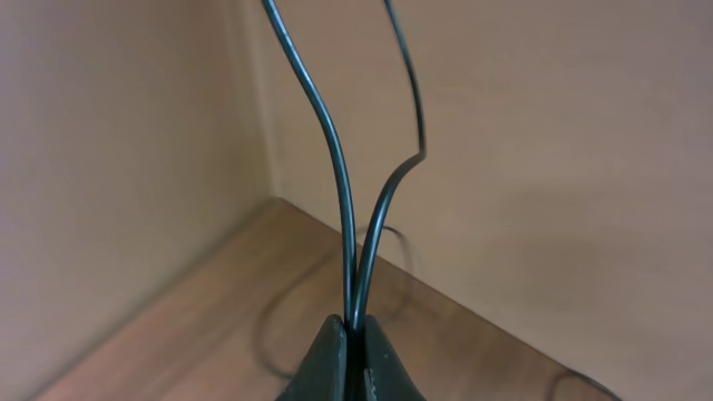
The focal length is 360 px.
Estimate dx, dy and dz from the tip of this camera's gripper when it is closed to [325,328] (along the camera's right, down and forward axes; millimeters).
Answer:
(-6, -6, -12)

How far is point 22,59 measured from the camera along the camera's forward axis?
0.320 meters

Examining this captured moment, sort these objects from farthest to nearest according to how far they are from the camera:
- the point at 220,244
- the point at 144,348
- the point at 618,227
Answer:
the point at 220,244 → the point at 144,348 → the point at 618,227

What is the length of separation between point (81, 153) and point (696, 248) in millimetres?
615

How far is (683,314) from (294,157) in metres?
0.532

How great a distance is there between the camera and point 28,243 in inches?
15.48

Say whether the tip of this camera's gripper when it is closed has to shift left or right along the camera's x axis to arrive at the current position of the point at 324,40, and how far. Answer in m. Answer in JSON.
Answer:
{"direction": "left", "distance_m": 0.034}

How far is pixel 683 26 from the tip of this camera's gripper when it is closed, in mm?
313

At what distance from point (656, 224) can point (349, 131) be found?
1.143 feet

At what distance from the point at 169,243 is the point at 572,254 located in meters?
0.551

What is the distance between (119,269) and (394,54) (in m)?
0.469

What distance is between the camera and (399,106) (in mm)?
423

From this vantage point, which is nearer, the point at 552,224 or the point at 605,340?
the point at 552,224

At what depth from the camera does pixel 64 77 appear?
0.352 meters

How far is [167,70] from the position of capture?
43.5 centimetres

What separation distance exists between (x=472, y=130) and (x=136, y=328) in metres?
0.545

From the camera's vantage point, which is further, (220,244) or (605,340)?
(220,244)

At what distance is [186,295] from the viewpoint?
0.575 metres

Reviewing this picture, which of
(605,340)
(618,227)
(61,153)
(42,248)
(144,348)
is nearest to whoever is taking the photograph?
(618,227)

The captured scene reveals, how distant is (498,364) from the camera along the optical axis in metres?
0.512

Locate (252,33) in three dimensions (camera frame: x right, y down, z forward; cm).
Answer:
(-14.1, -23.2, 50.4)

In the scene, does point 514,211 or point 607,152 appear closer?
point 607,152

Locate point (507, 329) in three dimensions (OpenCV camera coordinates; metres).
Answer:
(0.231, 0.193, 0.537)

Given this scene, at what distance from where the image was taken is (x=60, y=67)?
1.133 ft

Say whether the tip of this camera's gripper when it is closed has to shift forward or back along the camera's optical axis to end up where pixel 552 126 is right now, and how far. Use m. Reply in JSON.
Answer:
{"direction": "forward", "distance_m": 0.236}

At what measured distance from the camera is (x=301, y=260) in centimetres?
62.7

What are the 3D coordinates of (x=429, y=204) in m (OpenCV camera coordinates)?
(0.102, 0.006, 0.484)
